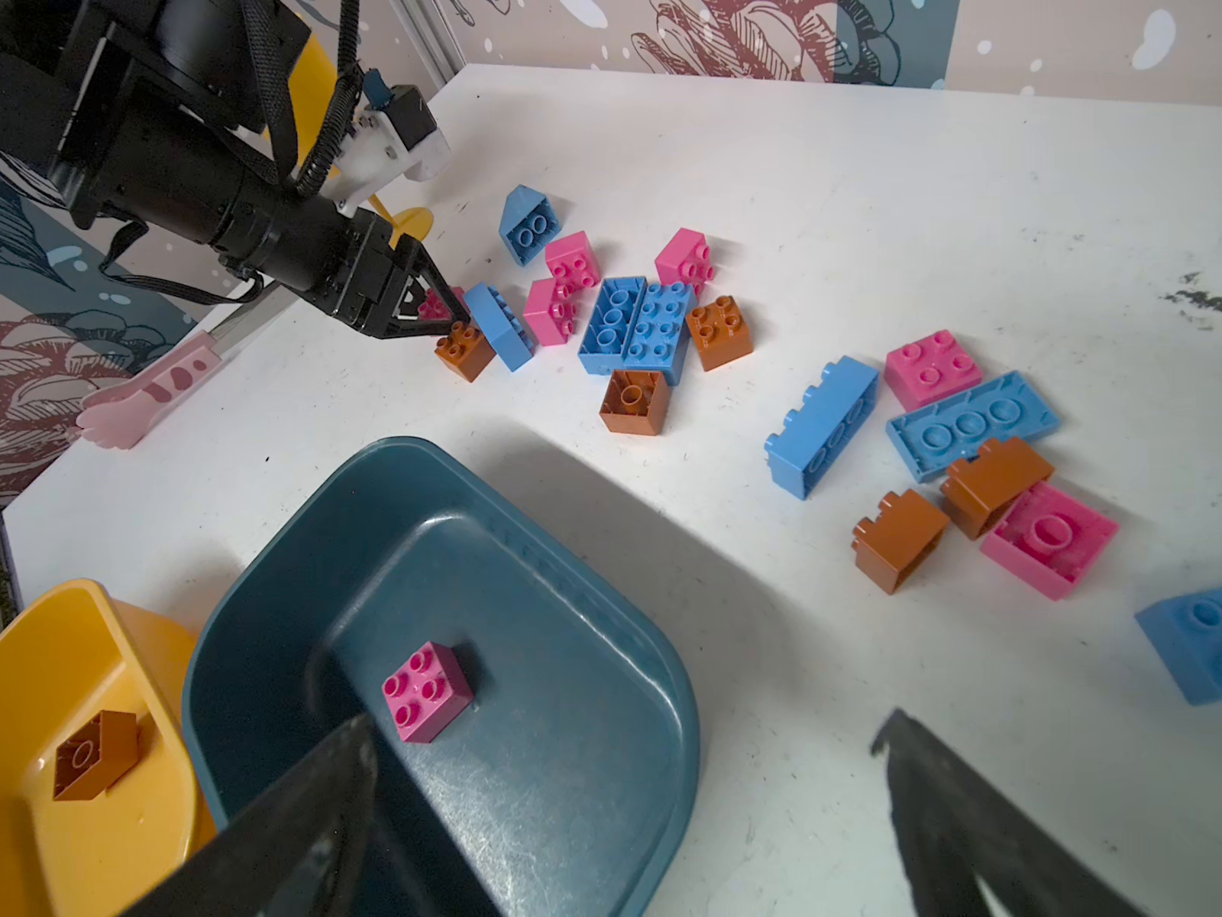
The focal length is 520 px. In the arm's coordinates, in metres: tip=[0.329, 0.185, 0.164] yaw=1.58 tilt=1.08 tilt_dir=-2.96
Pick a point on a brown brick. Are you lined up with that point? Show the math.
Brown brick: pixel (464, 350)
Going straight down, the gripper lands at: (738, 782)
Error right in the picture ≈ -0.164 m
Error up in the picture ≈ 0.257 m
Picture right, in the arm's axes = (cos(yaw), sin(yaw)) = (cos(1.58), sin(1.58)) = (-0.009, 1.000)
Picture up, in the arm's axes = (-sin(yaw), cos(yaw)) = (-1.000, -0.009)
Move = error right × picture right + error up × picture up = -0.164 × (-0.009, 1.000) + 0.257 × (-1.000, -0.009) = (-0.256, -0.166) m
New position = tip + move = (0.329, 0.185) + (-0.256, -0.166) = (0.073, 0.019) m
Length of the move = √((-0.256)² + (-0.166)²) = 0.305 m
Lined up (within 0.02 m)? 0.305 ≥ 0.02, so no
